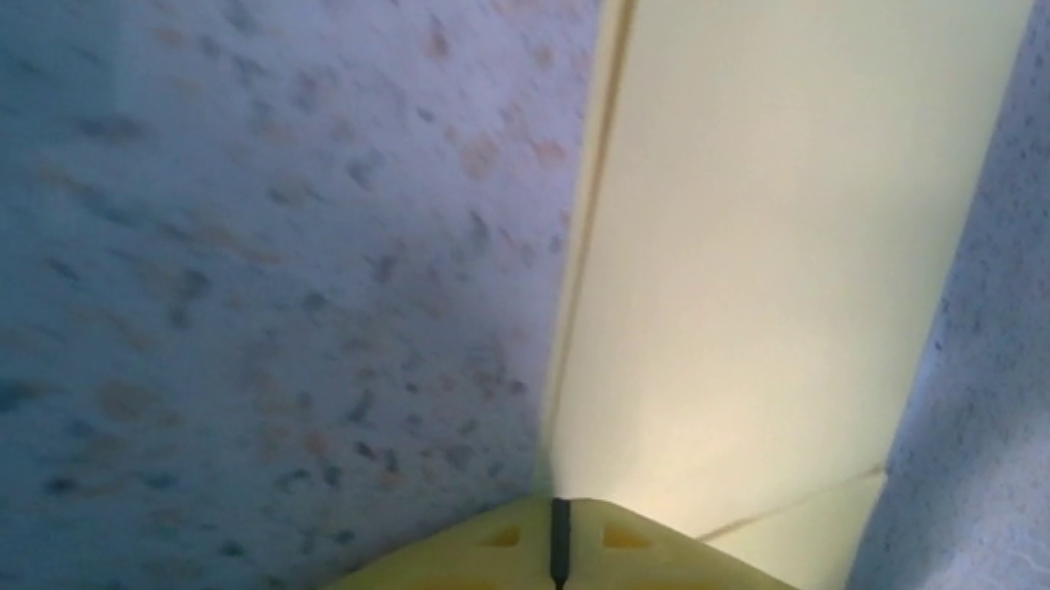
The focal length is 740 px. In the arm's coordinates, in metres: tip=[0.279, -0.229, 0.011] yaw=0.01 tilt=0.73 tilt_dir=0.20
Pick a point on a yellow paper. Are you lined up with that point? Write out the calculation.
Yellow paper: at (809, 42)
Going straight down, the gripper lands at: (547, 526)
Offset right in the image ≈ 0.047 m
Offset up in the image ≈ 0.060 m
Image right, in the arm's axes = (cos(yaw), sin(yaw)) = (cos(0.01), sin(0.01)) = (1.000, 0.010)
Image up, in the arm's axes = (-sin(yaw), cos(yaw)) = (-0.010, 1.000)
Move = offset right * image right + offset up * image up = 0.047 * (1.000, 0.010) + 0.060 * (-0.010, 1.000) = (0.046, 0.060) m
Goal = tip + move = (0.279, -0.229) + (0.046, 0.060) = (0.325, -0.169) m
Distance to move = sqrt(0.046^2 + 0.060^2) = 0.076 m
Lined up (within 0.02 m)? 0.076 >= 0.02, so no
